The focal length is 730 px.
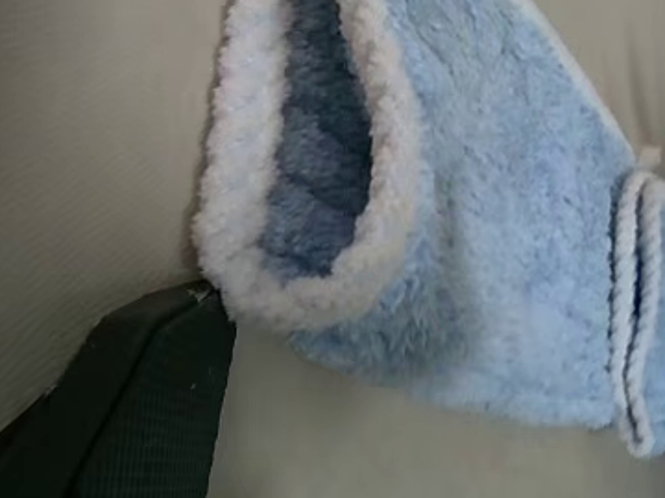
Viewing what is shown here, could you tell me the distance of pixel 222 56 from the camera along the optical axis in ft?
0.332

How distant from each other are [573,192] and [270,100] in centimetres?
11.7

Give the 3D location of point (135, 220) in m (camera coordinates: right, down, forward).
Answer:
(-0.024, -0.004, 0.092)

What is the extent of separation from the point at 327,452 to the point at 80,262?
0.185 ft

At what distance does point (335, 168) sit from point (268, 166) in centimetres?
1.0

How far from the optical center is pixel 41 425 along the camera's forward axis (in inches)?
2.64

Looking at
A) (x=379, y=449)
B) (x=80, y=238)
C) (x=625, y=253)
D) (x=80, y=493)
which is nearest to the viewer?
(x=80, y=493)

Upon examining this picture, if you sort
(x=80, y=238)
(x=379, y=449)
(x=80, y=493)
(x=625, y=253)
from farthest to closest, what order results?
(x=625, y=253)
(x=379, y=449)
(x=80, y=238)
(x=80, y=493)

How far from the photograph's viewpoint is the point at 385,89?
9.9 cm

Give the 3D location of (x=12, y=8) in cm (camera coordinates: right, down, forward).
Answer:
(-3.4, -2.6, 8.1)

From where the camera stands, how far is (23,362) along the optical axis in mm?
81

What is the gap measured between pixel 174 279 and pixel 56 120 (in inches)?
0.94

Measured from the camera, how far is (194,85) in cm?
9.8

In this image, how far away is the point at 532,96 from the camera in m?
0.172

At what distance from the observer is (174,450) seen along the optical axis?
7.8cm

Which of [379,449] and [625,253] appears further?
[625,253]

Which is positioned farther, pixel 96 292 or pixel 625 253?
pixel 625 253

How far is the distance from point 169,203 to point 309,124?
2.3 cm

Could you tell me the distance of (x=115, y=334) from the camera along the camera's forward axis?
0.246 feet

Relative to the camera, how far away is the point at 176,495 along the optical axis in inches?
3.06

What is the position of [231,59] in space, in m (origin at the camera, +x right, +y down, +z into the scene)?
(-0.014, -0.026, 0.101)

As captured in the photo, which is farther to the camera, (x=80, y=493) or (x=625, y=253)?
(x=625, y=253)
